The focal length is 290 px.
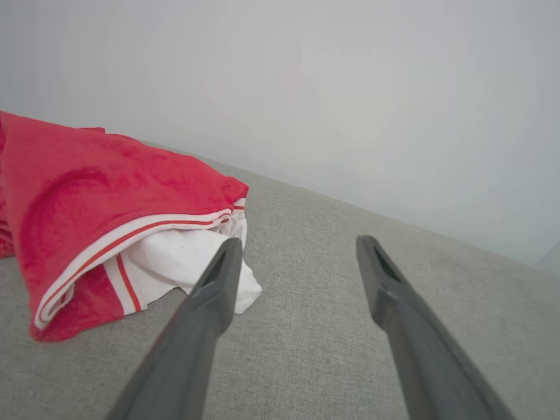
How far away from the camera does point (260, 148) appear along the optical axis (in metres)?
0.577

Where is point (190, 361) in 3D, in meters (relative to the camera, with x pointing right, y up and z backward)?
(-0.020, -0.035, -0.067)

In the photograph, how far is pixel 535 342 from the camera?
291 millimetres

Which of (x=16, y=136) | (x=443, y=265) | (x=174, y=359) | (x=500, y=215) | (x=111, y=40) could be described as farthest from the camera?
(x=500, y=215)

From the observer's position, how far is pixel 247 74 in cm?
50.5

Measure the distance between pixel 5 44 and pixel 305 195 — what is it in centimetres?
60.3

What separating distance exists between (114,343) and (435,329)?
0.209 meters

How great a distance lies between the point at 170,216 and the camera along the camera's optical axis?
23.8 cm

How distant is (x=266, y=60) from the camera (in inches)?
19.31

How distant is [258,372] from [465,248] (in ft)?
1.251

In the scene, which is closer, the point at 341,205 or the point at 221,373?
the point at 221,373

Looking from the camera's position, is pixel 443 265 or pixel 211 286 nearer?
pixel 211 286

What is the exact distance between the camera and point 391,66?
481 mm

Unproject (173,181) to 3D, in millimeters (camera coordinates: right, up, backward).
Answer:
(-98, 27, -272)

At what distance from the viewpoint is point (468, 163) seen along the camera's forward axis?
56.4 centimetres

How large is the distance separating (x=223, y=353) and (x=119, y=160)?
0.177 meters

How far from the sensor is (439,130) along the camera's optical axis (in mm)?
534

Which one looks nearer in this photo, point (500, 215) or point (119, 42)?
point (119, 42)

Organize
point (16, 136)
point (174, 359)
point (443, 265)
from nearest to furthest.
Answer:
point (174, 359), point (16, 136), point (443, 265)

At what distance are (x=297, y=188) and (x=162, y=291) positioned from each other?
0.836 feet

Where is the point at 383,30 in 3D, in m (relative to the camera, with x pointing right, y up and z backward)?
(0.170, 0.298, -0.453)

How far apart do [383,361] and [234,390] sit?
0.120 metres

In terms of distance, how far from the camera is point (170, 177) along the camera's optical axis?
0.894ft
